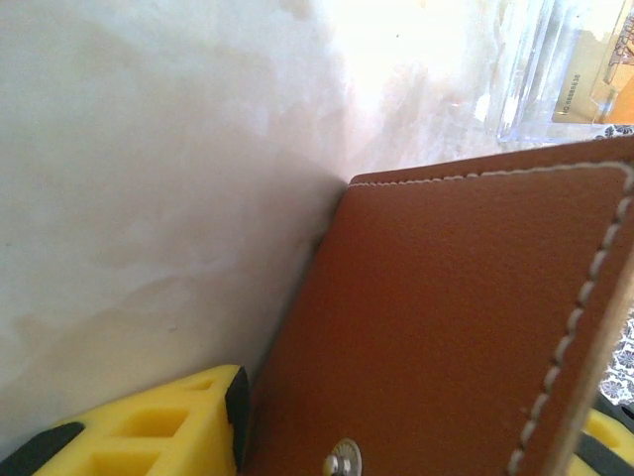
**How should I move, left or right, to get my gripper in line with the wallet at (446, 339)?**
right

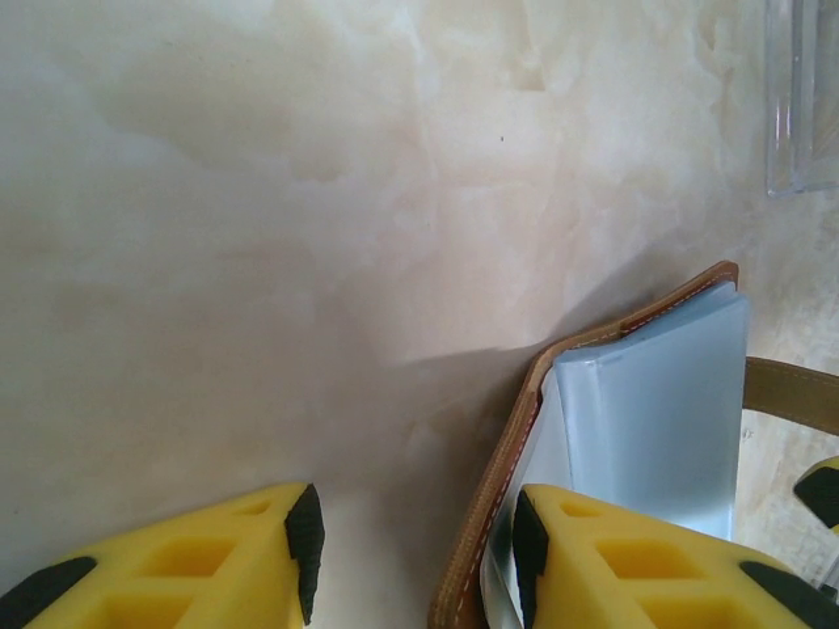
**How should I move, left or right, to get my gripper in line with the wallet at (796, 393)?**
right

